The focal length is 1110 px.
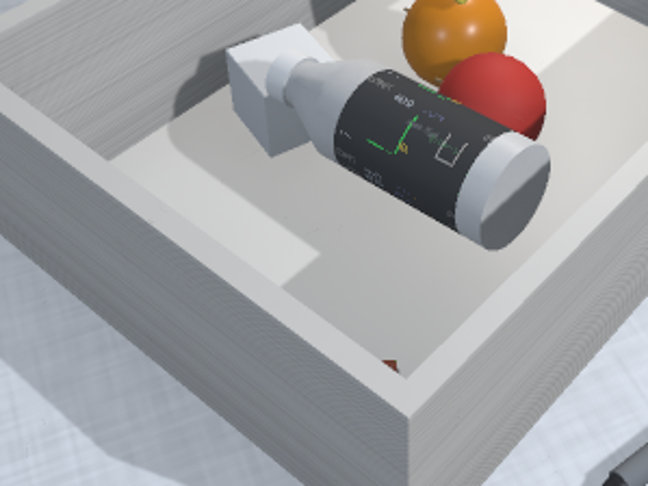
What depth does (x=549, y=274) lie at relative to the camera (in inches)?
17.35

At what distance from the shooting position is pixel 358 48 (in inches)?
28.28

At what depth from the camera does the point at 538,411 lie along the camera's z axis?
528mm

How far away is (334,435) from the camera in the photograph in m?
0.462

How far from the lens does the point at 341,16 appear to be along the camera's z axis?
741 millimetres

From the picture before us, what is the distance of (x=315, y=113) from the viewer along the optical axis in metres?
0.567

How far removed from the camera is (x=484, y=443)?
0.488 metres
